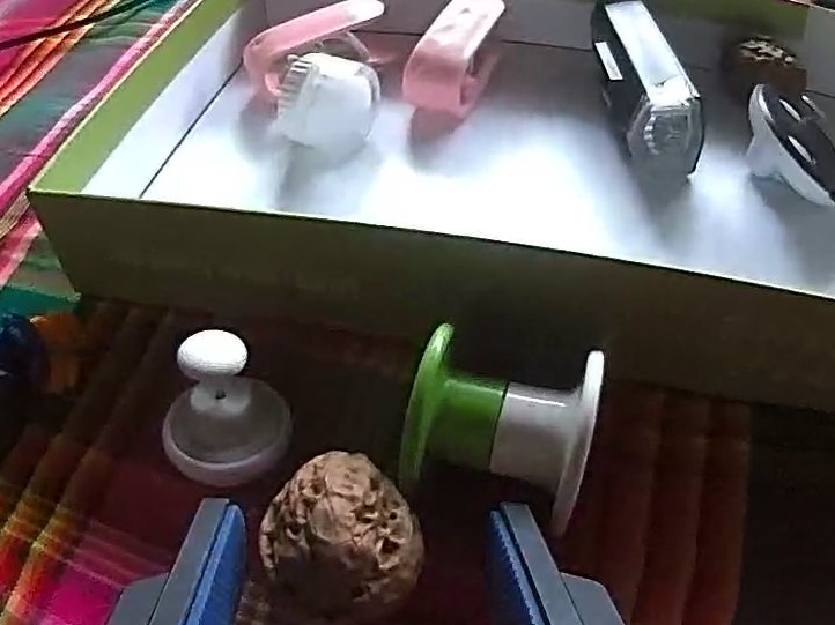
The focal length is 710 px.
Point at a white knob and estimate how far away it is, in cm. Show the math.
Position in the image: (223, 428)
Endpoints: (174, 399), (292, 423)
Apparent size = sqrt((292 - 174)^2 + (423 - 399)^2) = 120 px
Actual size ≈ 2.4 cm
Distance from the camera = focal length * actual size / apparent size = 710 * 2.4 / 120 = 14.2 cm
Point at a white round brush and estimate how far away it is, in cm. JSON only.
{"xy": [326, 101], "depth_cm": 18.8}
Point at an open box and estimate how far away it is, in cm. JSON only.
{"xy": [547, 318], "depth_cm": 13.3}
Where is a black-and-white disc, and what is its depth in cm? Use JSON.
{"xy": [802, 150], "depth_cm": 16.1}
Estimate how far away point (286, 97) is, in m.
0.189
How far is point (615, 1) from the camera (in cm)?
20.9
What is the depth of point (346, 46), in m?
0.217
